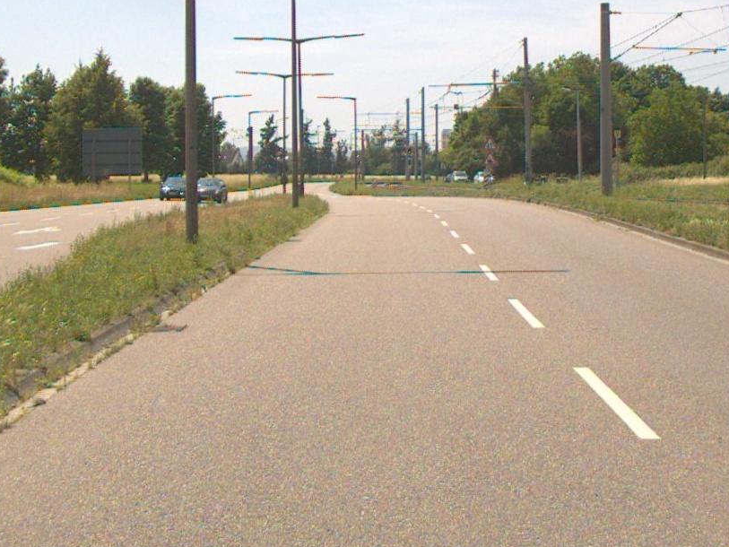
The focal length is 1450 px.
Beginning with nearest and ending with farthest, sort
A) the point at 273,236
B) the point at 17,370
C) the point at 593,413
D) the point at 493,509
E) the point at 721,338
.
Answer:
the point at 493,509 → the point at 593,413 → the point at 17,370 → the point at 721,338 → the point at 273,236

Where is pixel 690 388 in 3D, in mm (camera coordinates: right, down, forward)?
(2246, 755, 9963)

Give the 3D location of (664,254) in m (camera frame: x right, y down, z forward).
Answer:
(4.97, -0.30, 23.85)

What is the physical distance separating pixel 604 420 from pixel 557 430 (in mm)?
534

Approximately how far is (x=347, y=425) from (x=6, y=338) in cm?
311

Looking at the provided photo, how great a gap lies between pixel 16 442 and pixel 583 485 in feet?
10.8

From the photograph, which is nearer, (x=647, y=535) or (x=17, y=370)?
(x=647, y=535)

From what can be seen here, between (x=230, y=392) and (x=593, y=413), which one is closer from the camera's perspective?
(x=593, y=413)

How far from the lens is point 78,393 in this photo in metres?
9.97

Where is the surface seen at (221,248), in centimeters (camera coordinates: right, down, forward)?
(-240, -41, 2438)

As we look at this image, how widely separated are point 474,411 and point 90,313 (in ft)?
17.4

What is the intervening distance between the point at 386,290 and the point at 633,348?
6050 millimetres

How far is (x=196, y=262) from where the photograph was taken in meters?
20.8

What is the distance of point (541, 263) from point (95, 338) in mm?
11130

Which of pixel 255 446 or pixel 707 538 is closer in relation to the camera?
pixel 707 538

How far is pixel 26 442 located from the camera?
8.16 m

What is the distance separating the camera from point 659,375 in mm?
10656

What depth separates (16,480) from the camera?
24.0ft

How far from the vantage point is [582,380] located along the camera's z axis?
34.2 feet

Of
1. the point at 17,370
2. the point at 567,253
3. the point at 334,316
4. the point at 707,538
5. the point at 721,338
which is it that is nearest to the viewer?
the point at 707,538

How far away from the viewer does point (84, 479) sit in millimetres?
7232

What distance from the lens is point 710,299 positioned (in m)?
16.6

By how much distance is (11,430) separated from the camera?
8669mm
